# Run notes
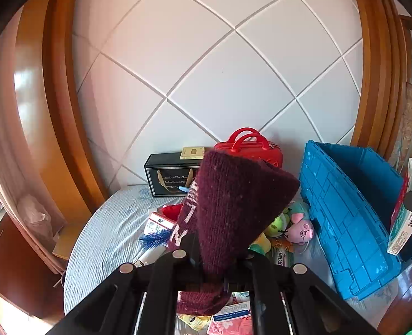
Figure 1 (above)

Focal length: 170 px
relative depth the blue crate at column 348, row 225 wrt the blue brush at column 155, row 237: -20.3 cm
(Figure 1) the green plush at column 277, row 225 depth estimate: 49.7 cm
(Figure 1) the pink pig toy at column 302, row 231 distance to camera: 50.2 cm
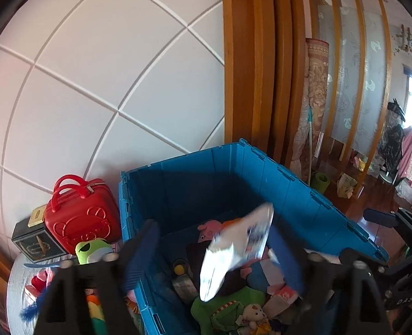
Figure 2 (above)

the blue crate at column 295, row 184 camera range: 37.6 cm
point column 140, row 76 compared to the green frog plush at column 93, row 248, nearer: the green frog plush at column 93, row 248
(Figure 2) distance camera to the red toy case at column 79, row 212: 43.5 cm
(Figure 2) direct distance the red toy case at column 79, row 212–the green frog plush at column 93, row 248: 13.5 cm
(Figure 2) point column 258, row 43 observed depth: 54.2 cm
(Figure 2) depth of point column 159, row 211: 54.6 cm
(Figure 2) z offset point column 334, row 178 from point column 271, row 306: 83.7 cm
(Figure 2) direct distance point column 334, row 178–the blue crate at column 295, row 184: 113.9 cm
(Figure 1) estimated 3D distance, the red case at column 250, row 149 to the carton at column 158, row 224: 45.2 cm
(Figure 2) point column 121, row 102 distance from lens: 53.4 cm
